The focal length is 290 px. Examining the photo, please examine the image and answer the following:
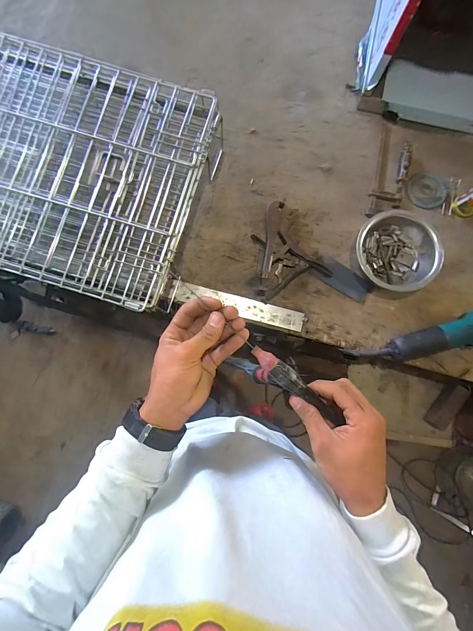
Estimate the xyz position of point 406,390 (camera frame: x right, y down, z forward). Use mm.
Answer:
(426, 187, 726)

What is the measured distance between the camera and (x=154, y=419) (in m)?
0.293

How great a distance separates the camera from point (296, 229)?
2.234 ft

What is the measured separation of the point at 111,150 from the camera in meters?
0.572

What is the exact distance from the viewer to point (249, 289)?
2.231 ft

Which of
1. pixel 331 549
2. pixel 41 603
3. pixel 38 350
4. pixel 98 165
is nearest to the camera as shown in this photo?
pixel 331 549

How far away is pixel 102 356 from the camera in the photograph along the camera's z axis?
4.871ft

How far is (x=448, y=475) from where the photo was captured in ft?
4.297

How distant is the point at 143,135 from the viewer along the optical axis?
0.590 m

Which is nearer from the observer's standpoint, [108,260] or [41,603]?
[41,603]

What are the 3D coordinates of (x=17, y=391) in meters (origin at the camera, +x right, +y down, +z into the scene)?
(-1.011, 0.351, 1.336)

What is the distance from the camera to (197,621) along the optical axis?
0.533ft

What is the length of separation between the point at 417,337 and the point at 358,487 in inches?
19.30

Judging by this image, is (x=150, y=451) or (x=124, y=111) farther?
(x=124, y=111)

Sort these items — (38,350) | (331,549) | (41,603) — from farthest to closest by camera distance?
(38,350), (41,603), (331,549)

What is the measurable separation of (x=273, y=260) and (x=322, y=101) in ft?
1.376

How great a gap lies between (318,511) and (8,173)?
776 mm

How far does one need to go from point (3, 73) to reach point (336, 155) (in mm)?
751

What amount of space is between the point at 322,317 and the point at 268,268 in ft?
0.555

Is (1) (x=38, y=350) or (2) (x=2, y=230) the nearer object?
(2) (x=2, y=230)

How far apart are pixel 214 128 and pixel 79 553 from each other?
2.355 ft

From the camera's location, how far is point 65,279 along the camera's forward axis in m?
0.557

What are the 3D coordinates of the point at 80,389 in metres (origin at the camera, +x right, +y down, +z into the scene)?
(-0.782, 0.372, 1.450)
